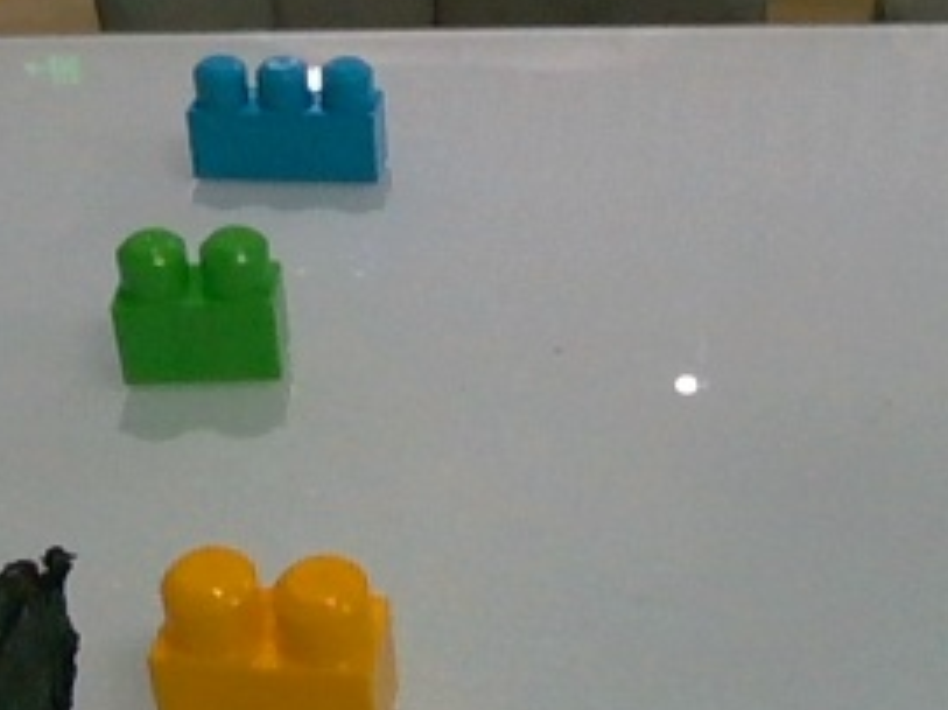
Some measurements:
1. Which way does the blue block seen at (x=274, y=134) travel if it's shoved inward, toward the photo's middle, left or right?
right
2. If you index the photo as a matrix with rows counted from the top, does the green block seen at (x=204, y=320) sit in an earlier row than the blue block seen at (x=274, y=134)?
no
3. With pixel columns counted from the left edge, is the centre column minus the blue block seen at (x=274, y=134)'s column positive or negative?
positive
